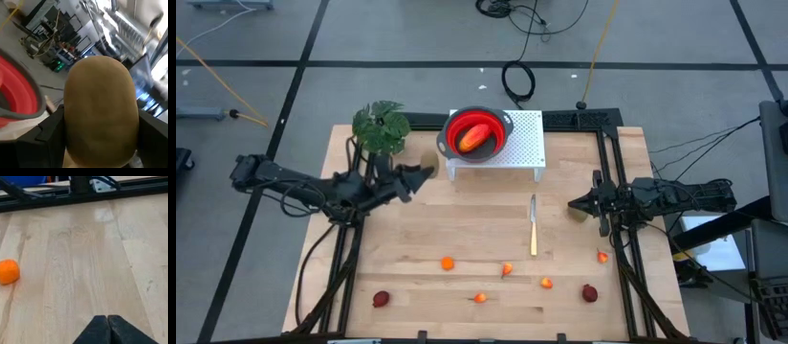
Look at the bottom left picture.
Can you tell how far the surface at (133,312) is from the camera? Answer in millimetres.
411mm

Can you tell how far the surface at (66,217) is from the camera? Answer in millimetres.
698mm

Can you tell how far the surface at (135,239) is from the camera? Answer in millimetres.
580mm

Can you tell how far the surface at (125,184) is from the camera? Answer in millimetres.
795mm

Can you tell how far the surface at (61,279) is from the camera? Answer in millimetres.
496mm

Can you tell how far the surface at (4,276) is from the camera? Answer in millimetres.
489mm

